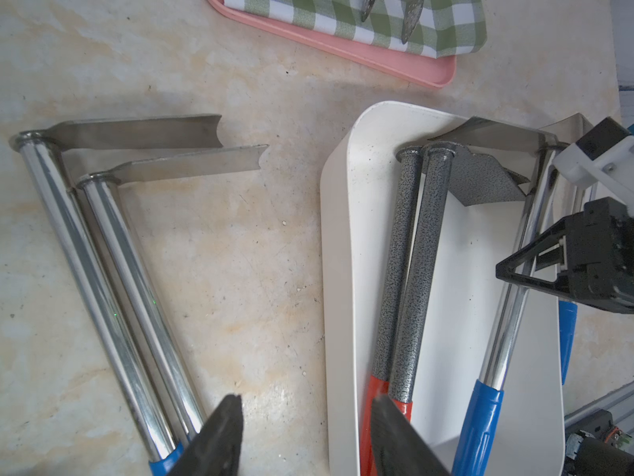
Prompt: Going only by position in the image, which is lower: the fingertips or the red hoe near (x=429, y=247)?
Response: The fingertips.

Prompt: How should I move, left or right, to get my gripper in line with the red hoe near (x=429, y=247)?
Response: Right.

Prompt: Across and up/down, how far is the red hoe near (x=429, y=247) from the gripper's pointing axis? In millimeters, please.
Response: 126mm right / 26mm down.

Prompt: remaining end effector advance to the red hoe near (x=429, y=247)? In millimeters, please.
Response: 161mm.

